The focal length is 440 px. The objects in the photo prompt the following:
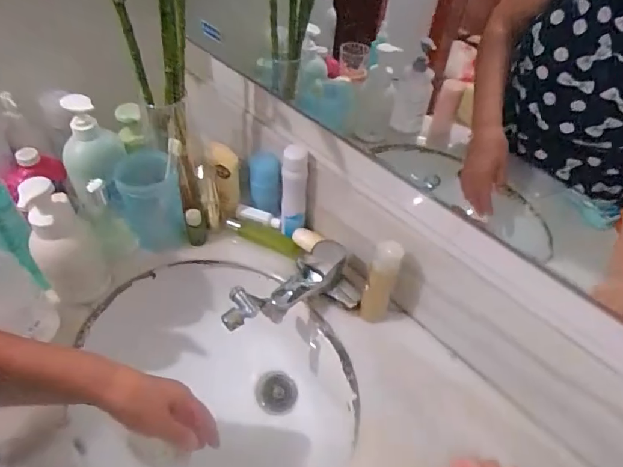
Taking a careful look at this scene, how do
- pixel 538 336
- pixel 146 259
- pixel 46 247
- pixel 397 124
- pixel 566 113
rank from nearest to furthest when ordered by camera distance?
pixel 538 336 < pixel 46 247 < pixel 146 259 < pixel 566 113 < pixel 397 124

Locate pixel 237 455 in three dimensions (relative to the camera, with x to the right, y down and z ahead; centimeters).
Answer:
(-10.8, 32.1, 64.2)

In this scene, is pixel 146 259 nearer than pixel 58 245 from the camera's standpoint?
No

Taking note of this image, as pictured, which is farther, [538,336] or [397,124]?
[397,124]

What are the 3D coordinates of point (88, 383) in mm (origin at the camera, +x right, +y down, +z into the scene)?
(-211, 141, 418)

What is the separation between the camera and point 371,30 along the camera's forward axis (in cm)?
91.4

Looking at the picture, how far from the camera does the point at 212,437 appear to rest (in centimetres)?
49.5

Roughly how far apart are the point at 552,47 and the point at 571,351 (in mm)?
557

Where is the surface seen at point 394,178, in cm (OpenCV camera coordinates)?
(10.1, -6.7, 53.7)

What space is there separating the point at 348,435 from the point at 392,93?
25.59 inches

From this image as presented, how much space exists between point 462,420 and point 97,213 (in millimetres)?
580

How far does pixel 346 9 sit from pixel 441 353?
0.693m

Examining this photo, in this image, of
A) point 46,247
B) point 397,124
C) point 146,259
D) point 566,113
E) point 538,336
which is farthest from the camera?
point 397,124

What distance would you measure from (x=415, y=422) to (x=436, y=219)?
0.248 metres

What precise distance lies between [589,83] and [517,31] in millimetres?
156

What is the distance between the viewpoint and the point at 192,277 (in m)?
0.729

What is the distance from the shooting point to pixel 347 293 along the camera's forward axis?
0.657 meters

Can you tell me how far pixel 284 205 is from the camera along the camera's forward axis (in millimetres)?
676

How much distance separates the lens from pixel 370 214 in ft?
1.931

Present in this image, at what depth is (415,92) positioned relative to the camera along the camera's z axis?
0.933 metres

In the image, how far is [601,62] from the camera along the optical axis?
0.738 m

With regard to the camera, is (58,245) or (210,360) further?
(210,360)

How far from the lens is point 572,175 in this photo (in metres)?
0.861
